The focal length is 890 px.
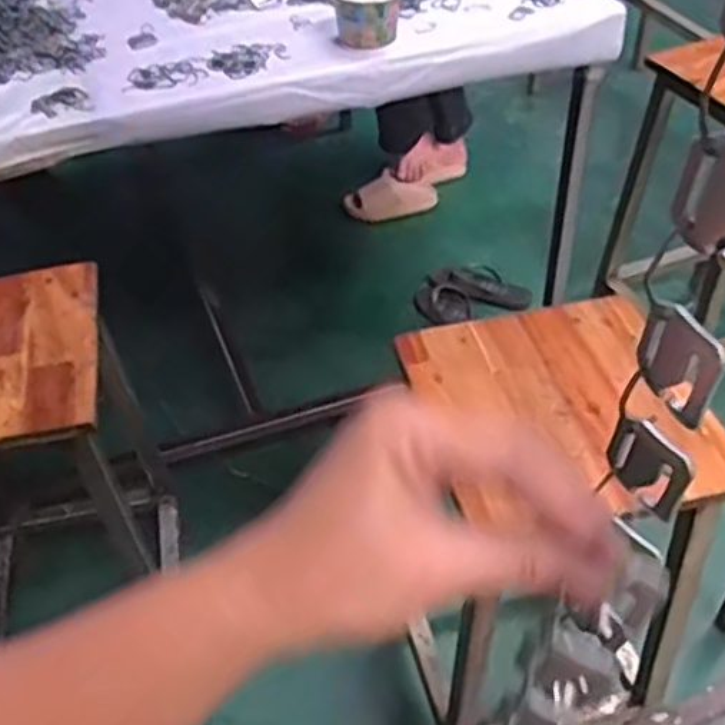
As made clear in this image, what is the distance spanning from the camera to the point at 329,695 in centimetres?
135.0

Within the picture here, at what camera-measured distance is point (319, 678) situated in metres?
1.37

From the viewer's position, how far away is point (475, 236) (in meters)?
2.37

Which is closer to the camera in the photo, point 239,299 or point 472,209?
point 239,299

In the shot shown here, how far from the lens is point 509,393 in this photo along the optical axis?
3.271ft

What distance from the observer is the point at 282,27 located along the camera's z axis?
1280mm

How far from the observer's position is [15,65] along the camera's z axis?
124.5cm

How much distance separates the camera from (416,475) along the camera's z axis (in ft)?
0.89

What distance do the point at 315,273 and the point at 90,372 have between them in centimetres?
125.5

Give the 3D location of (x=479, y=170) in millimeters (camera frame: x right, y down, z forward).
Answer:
(333, -545, 2550)

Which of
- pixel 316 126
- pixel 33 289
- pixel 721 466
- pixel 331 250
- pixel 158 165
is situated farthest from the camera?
pixel 316 126

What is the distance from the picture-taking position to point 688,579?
1036 mm

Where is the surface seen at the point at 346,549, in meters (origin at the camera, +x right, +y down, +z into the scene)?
(-0.005, 0.057, 0.272)

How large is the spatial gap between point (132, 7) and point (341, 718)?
1.13 m

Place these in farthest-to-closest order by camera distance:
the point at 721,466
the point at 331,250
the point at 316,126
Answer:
the point at 316,126 → the point at 331,250 → the point at 721,466

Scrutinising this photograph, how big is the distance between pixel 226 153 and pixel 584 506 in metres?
1.97

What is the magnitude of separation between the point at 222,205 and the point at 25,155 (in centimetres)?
104.3

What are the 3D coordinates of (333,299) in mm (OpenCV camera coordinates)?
(-72, -157, 2221)

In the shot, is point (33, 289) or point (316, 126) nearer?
point (33, 289)

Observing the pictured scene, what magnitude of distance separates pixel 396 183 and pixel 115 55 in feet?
3.73

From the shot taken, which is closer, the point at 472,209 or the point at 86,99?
the point at 86,99

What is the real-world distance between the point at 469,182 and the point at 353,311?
55.9cm

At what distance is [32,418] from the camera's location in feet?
3.18
